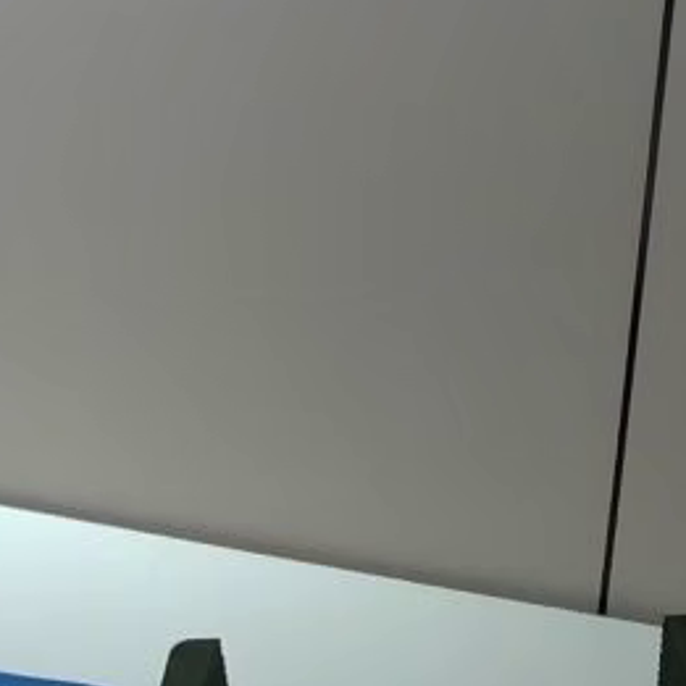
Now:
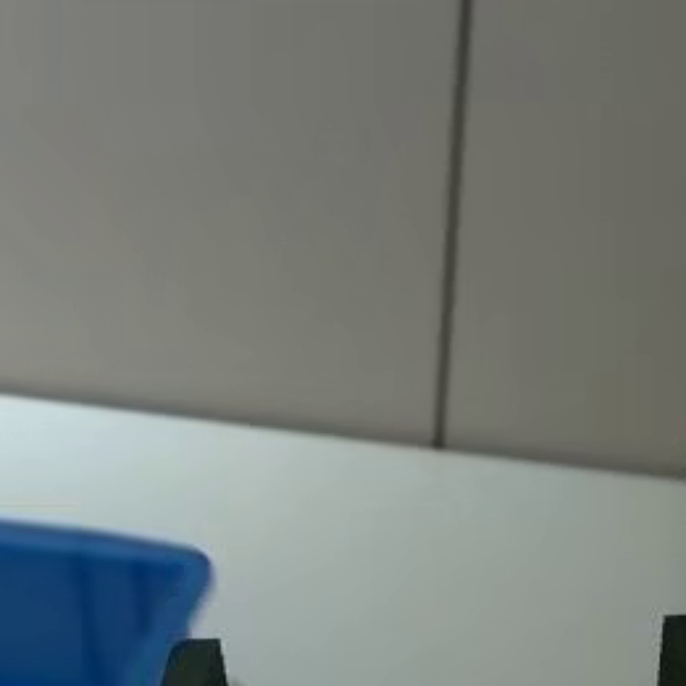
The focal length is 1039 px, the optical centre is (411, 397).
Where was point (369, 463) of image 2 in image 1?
[530, 631]
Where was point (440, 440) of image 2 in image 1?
[603, 608]
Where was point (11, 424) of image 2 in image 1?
[167, 568]
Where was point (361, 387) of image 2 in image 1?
[523, 548]
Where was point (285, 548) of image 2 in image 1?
out of view
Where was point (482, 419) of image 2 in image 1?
[651, 587]
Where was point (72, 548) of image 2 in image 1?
out of view
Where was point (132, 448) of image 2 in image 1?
[287, 601]
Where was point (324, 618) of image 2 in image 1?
out of view
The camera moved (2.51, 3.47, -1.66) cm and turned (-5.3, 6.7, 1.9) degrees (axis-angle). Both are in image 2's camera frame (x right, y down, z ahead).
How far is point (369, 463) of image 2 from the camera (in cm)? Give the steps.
Match in image 1: (530, 631)
Lens distortion: small
With the camera's turn undone = (530, 631) rotated by (5.3, -6.7, -1.9) degrees = (413, 529)
Parallax in y = 529 − 463 = 66 px
Pixels from centre = 529 − 397 = 132 px
Depth = (focal length × move down − pixels from centre × move ahead) / parallax = (1039 × 3.47 − 132 × (-1.66)) / 66 = (3605.33 − (-219.12)) / 66 = 3824.45 / 66 = 57.9 cm
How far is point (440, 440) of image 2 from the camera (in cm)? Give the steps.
Match in image 1: (603, 608)
Lens distortion: small
With the camera's turn undone = (603, 608) rotated by (5.3, -6.7, -1.9) degrees = (483, 503)
Parallax in y = 503 − 440 = 63 px
Pixels from centre = 503 − 397 = 106 px
Depth = (focal length × move down − pixels from centre × move ahead) / parallax = (1039 × 3.47 − 106 × (-1.66)) / 63 = (3605.33 − (-175.96)) / 63 = 3781.29 / 63 = 60.0 cm
